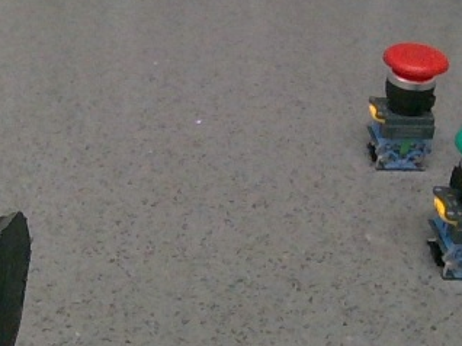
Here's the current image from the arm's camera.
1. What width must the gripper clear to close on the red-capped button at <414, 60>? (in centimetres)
Around 3.6 centimetres.
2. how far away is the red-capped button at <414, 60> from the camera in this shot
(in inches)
Around 13.5 inches.
